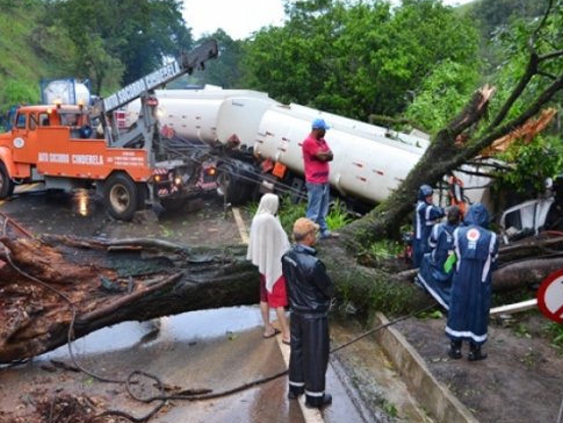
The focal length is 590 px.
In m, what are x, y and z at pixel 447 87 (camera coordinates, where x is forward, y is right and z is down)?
(16.83, 4.73, -3.53)

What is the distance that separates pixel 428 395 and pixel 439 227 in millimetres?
2205

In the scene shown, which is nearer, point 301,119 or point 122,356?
point 122,356

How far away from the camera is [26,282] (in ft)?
20.2

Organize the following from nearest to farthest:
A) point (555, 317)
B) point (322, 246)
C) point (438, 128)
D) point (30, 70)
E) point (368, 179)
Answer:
point (555, 317), point (322, 246), point (368, 179), point (438, 128), point (30, 70)

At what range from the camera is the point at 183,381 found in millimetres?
5644

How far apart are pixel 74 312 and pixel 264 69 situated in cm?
1760

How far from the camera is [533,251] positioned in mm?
7503

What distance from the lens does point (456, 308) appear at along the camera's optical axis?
18.4ft

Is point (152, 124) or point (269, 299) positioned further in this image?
point (152, 124)

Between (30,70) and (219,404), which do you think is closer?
(219,404)

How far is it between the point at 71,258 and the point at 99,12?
153 feet

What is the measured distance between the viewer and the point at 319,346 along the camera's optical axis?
4993 millimetres

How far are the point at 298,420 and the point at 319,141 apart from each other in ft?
15.2

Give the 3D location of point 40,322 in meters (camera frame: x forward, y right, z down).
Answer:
(5.93, -2.41, 1.10)

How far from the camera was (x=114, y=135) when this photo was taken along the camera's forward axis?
44.3 feet

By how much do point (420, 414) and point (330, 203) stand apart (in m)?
7.19

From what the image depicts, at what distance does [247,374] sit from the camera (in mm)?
5752

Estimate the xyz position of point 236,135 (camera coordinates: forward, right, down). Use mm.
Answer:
(15297, -1171, -1970)

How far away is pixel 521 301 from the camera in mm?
7213

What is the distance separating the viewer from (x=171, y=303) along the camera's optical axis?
6563mm

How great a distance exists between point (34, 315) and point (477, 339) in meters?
4.31

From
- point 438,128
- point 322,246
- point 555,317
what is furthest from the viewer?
point 438,128
